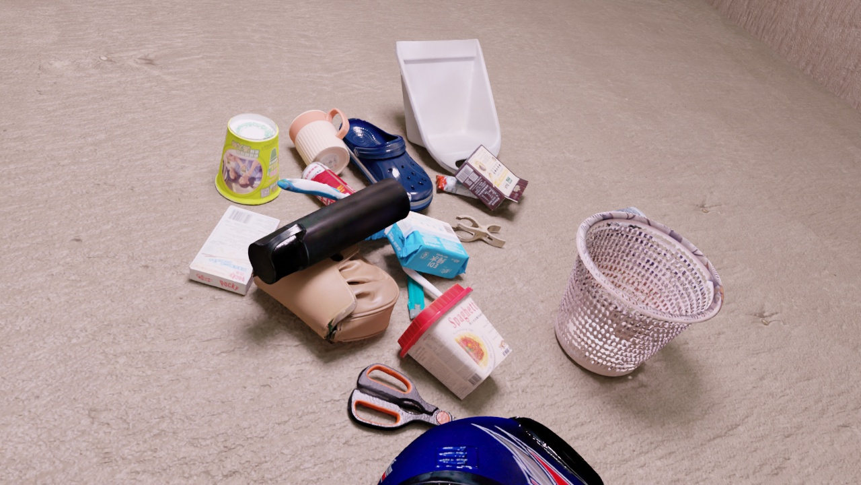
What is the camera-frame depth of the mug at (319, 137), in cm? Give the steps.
Edges: (335, 108), (335, 173)
Physical size across the line of sight ≈ 12.2 cm
Size in pixels = 173 − 108 = 65 px
Focal length ≈ 620 px
Distance = focal length × physical size / size in pixels = 620 × 12.2 / 65 = 116.4 cm
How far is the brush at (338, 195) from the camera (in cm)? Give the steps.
Edges: (289, 178), (385, 236)
Physical size across the line of sight ≈ 17.4 cm
Size in pixels = √((385 − 289)² + (236 − 178)²) = 112 px
Distance = focal length × physical size / size in pixels = 620 × 17.4 / 112 = 96.3 cm
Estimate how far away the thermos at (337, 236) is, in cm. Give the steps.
Edges: (252, 267), (408, 194)
Physical size across the line of sight ≈ 23.7 cm
Size in pixels = √((408 − 252)² + (267 − 194)²) = 172 px
Distance = focal length × physical size / size in pixels = 620 × 23.7 / 172 = 85.4 cm
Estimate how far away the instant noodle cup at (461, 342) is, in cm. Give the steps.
Edges: (399, 355), (471, 289)
Physical size across the line of sight ≈ 13.8 cm
Size in pixels = √((471 − 399)² + (355 − 289)²) = 98 px
Distance = focal length × physical size / size in pixels = 620 × 13.8 / 98 = 87.3 cm
